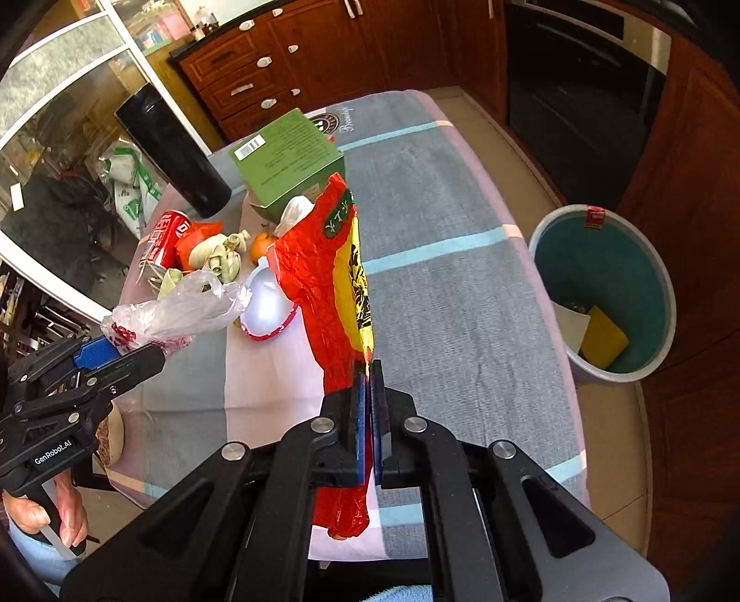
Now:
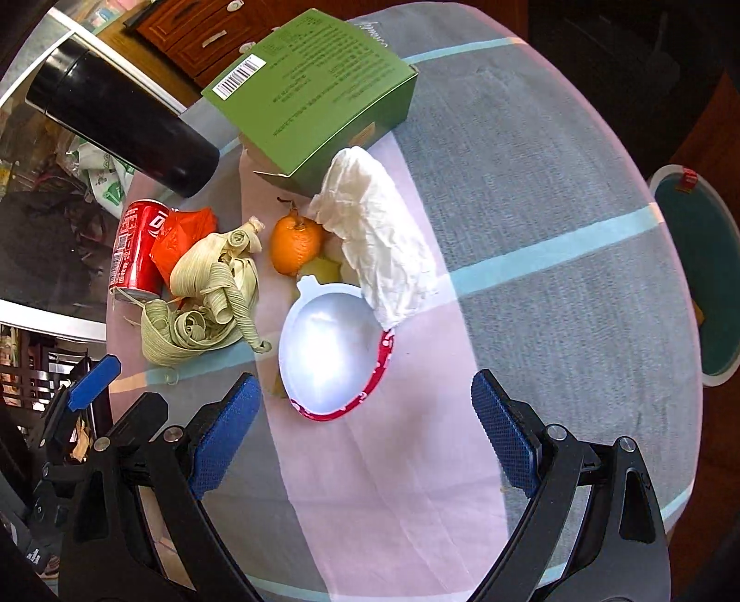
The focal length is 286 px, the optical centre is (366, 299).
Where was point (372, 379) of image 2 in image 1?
[288, 317]
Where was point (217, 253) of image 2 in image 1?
[220, 244]
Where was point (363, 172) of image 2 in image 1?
[299, 208]
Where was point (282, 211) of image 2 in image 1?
[262, 230]
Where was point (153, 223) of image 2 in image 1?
[179, 228]
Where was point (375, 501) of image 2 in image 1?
[278, 406]
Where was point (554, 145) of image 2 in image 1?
[432, 195]
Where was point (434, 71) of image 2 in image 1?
[372, 150]
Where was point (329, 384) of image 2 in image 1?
[265, 320]
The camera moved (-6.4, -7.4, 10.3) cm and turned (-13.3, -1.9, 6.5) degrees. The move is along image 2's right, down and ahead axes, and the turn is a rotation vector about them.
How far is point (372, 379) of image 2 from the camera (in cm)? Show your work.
In image 1: (288, 317)
Lens distortion: small
Corrected for the turn = (288, 317) rotated by (13.3, 1.9, -6.5) degrees = (296, 259)
Shift in y = 259 - 379 = -120 px
Pixels from centre = 259 - 299 = -40 px
Depth = (focal length * move down - pixels from centre * move ahead) / shift = (286 * (-7.4) - (-40) * 10.3) / (-120) = (-2116.4 - (-412)) / (-120) = -1704.4 / (-120) = 14.2 cm
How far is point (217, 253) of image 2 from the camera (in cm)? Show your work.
In image 1: (220, 244)
Lens distortion: too large to triangulate
Depth ~ 14.4 cm
